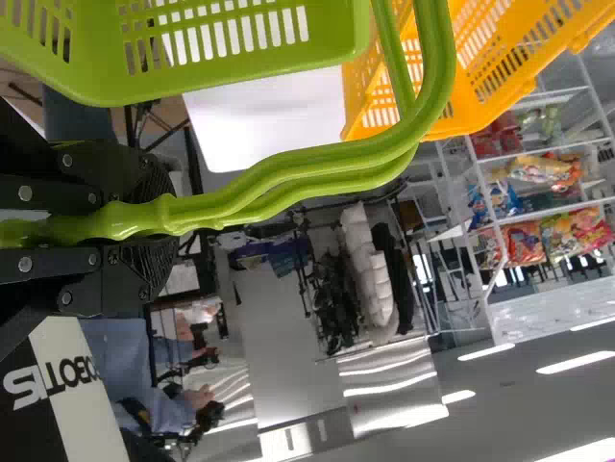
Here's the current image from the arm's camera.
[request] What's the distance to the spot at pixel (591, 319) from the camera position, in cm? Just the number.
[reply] 177.4
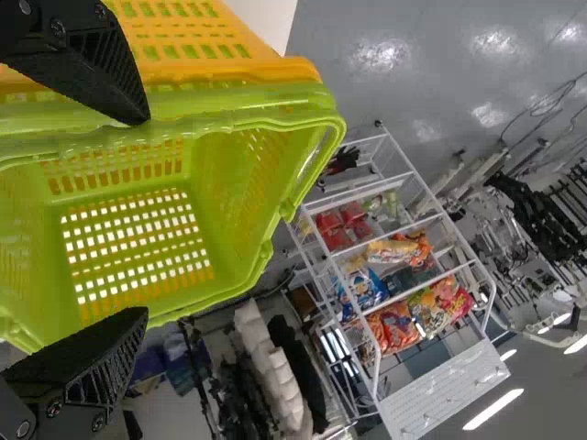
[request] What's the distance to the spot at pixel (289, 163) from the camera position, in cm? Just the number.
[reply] 30.1
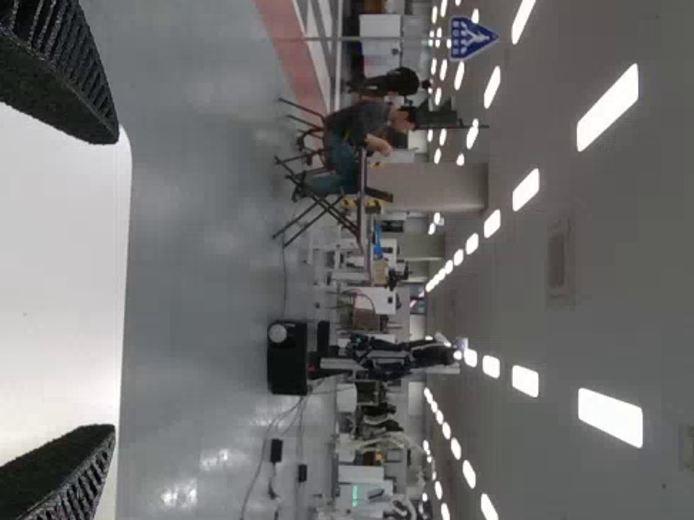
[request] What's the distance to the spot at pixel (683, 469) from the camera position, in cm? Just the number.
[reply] 325.1
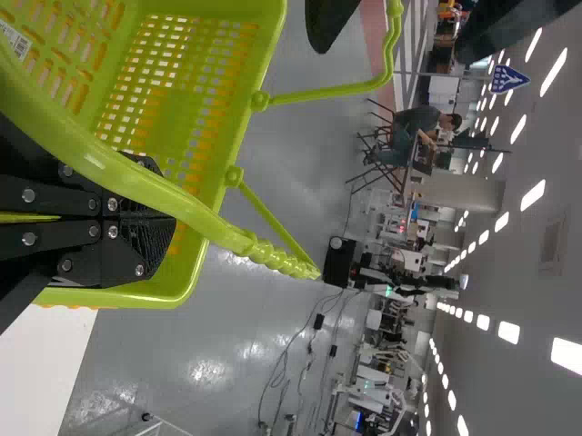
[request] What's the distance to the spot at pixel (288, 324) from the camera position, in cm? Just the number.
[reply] 355.7
